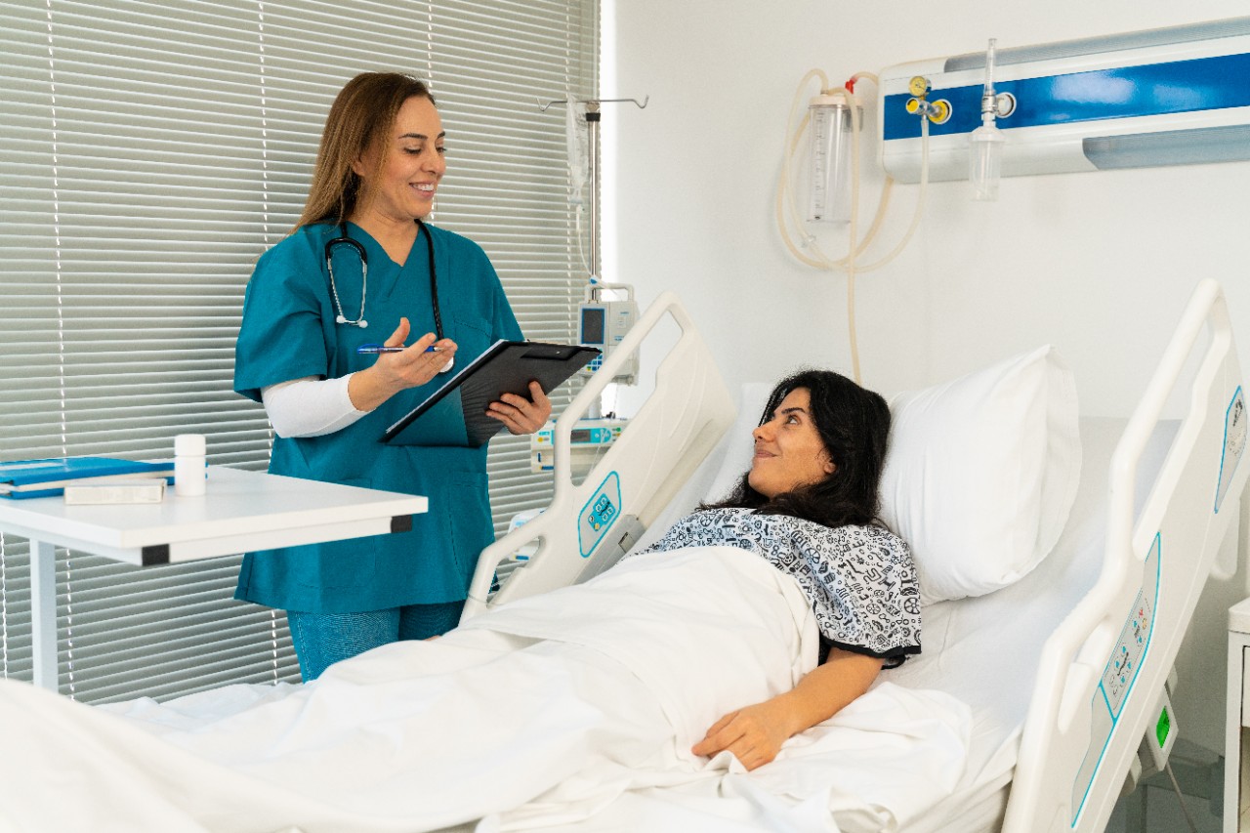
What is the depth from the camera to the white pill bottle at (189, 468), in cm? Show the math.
Edge pixels: (189, 433), (189, 496)
True size across the line of sight ≈ 9.0 cm
Apparent size = 496 − 433 = 63 px
Focal length ≈ 1150 px
Distance from the camera = focal length × true size / apparent size = 1150 × 9.0 / 63 = 164.3 cm
